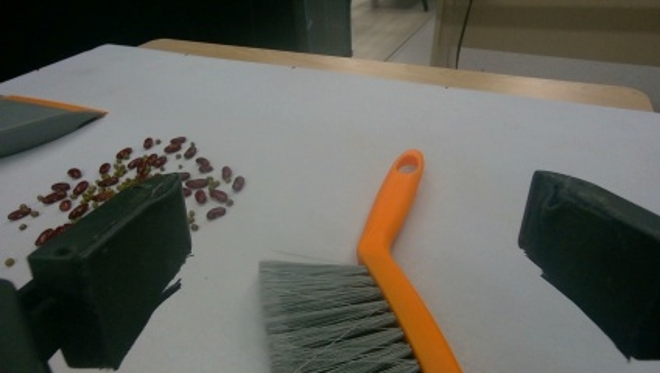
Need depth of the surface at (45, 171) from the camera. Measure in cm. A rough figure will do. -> 31 cm
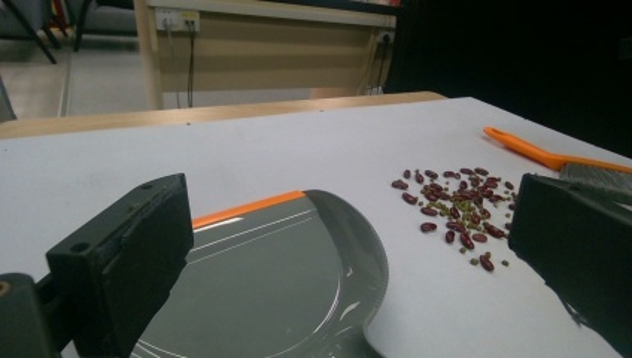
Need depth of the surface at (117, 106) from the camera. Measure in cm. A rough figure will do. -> 205 cm
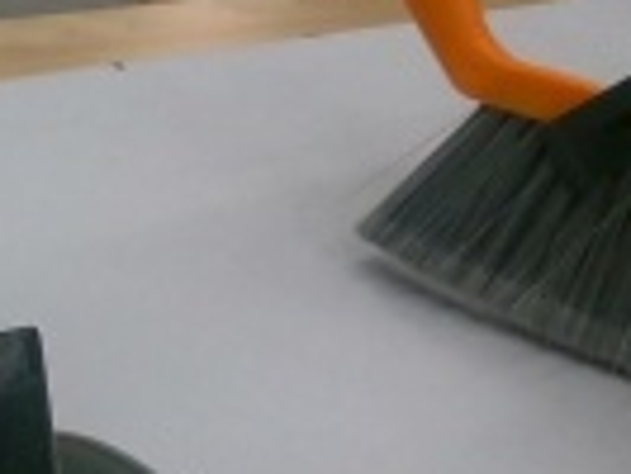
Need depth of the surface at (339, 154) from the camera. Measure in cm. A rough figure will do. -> 43 cm
